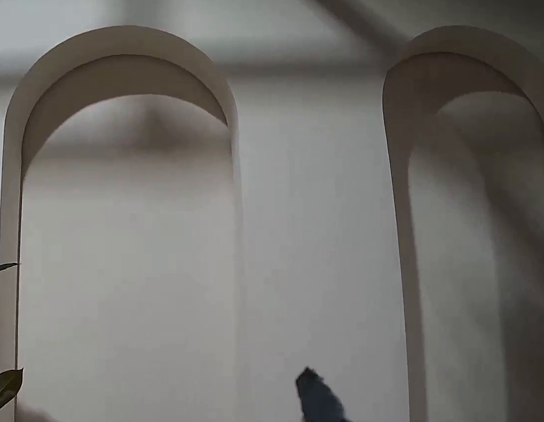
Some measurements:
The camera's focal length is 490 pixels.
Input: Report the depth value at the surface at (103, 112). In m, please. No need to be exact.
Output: About 1.80 meters.
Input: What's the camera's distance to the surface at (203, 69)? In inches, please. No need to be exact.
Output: About 71 inches.
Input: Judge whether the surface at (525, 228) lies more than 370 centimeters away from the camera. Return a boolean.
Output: False
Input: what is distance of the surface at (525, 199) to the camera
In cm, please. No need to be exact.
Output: About 201 centimeters.
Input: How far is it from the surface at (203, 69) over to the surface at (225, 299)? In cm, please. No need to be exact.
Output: About 84 centimeters.
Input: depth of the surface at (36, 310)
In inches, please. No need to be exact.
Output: About 61 inches.
